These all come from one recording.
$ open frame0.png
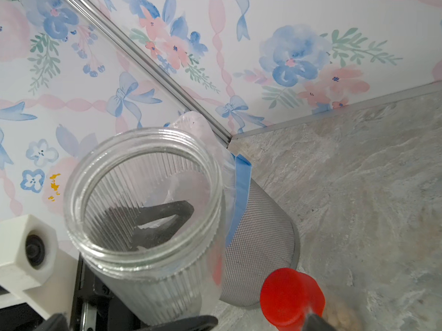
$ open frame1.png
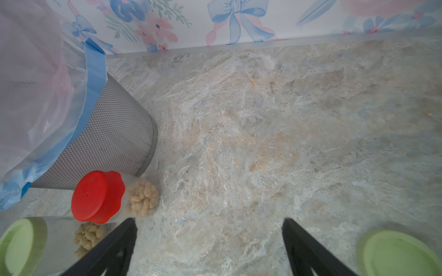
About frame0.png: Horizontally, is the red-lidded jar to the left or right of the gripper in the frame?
right

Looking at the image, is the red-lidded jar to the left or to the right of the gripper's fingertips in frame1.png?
left

